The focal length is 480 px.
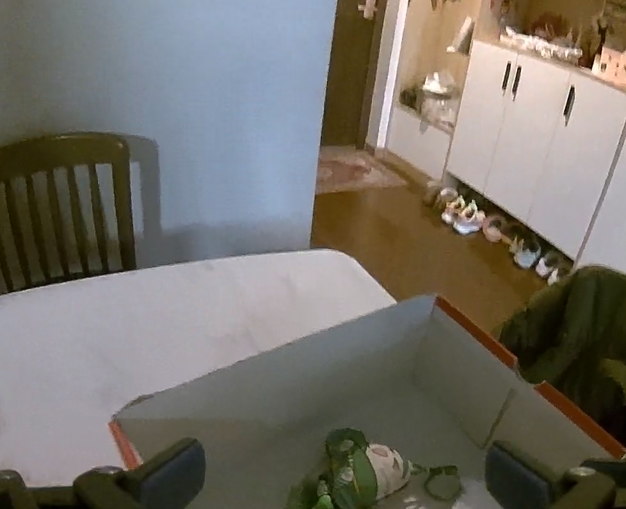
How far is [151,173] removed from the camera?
1207 mm

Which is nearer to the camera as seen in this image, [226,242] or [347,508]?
[347,508]

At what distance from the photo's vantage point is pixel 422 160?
9.326 feet

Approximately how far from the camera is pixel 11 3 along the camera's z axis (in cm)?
81.5

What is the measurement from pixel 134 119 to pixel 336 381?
0.98 meters

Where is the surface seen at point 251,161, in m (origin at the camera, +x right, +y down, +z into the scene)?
(-0.174, -0.265, 1.322)

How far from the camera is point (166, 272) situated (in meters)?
0.58

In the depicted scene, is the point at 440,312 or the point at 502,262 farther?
the point at 502,262

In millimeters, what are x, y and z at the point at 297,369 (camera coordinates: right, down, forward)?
(-12, 83, 342)

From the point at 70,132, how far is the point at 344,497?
1.00 metres

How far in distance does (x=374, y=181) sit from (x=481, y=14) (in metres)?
1.19

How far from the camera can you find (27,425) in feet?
1.19

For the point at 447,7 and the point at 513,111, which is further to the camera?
the point at 447,7

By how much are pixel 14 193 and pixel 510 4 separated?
2.46 metres

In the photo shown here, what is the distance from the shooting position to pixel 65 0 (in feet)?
2.88

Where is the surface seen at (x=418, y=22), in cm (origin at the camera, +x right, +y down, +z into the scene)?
(62.9, -151.0, 274.4)

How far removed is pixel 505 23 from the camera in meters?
2.24

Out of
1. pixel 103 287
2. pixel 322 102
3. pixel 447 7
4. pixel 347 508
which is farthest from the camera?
pixel 447 7

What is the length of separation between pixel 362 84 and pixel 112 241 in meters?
2.38

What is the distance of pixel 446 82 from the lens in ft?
8.75

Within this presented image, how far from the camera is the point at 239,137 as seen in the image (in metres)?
1.27

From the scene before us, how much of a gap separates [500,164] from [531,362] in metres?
1.72

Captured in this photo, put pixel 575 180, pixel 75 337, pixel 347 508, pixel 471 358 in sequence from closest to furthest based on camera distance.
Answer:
pixel 347 508 < pixel 471 358 < pixel 75 337 < pixel 575 180
